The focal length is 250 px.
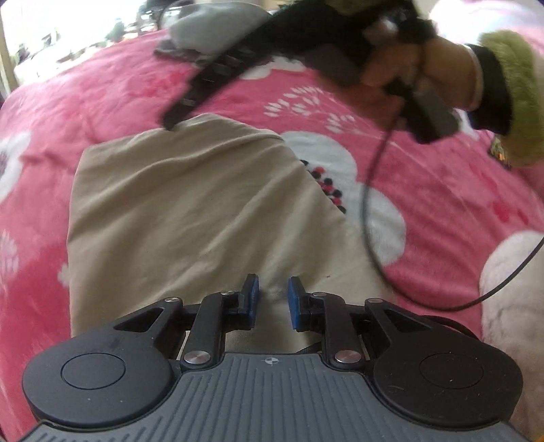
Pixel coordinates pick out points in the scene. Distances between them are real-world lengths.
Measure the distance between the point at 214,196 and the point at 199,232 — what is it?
0.032m

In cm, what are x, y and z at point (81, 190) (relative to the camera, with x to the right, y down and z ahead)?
(-15.7, -2.4, 16.2)

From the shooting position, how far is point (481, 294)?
201 millimetres

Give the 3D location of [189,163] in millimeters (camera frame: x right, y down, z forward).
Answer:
(-68, -45, 191)

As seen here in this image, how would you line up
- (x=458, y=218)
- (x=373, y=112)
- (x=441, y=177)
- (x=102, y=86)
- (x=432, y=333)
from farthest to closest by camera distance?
(x=102, y=86) → (x=441, y=177) → (x=458, y=218) → (x=373, y=112) → (x=432, y=333)

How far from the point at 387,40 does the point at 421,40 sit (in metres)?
0.023

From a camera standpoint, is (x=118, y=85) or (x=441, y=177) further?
(x=118, y=85)

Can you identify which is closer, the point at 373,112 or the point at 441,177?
the point at 373,112

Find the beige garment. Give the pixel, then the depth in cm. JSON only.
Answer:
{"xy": [190, 211], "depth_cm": 17.7}

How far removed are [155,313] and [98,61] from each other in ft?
2.484

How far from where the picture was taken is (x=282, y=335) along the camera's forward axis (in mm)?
135

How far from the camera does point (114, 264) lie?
142 millimetres

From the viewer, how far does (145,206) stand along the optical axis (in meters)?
0.168

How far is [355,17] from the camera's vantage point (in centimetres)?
9.7

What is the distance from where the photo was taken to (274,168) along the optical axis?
218mm

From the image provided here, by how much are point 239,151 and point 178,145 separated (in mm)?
54

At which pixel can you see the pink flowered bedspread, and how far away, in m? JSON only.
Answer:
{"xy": [101, 95], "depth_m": 0.354}

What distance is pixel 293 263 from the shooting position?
0.164 m

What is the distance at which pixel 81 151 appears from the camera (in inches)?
10.20
